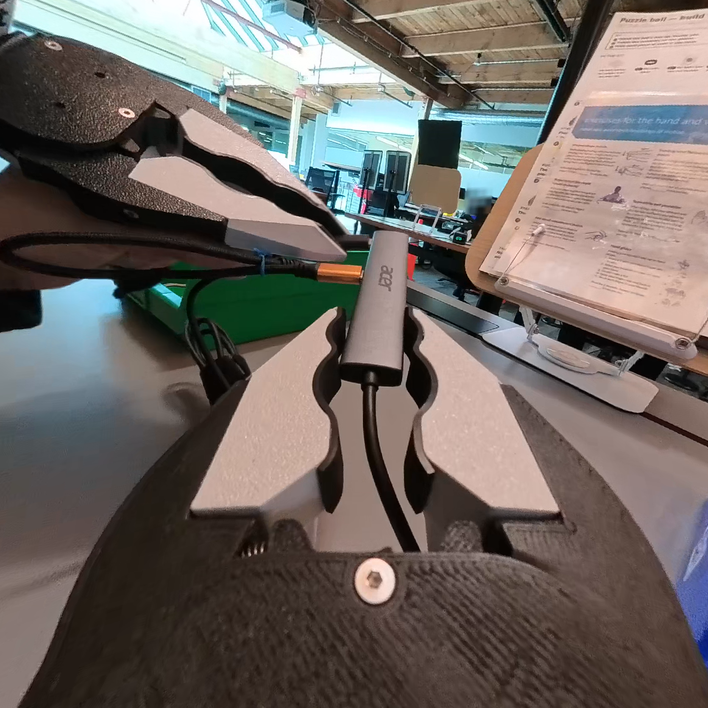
the camera and the grey table seen at (56, 399) more than 21 inches apart?
No.
Guess how far the slim grey USB hub seen at (384, 284) is from the lens. Round it.
From where the picture was taken, the slim grey USB hub seen at (384, 284) is about 6 inches away.
What is the distance between the camera and the orange plug seen at (338, 273)? Round it.
The orange plug seen at (338, 273) is at a depth of 7 inches.
Report the depth value at the spot at pixel (381, 264). Round it.
The z-distance from the camera to the spot at pixel (381, 264) is 6 inches.
Which is nearer in depth, the spot at pixel (235, 395) or the spot at pixel (118, 498)?
In the depth comparison of the spot at pixel (235, 395) and the spot at pixel (118, 498), the closer one is the spot at pixel (235, 395).
From the camera, how far is the spot at pixel (637, 512)? Round it.
The range from the camera to the spot at pixel (637, 512) is 10 inches.
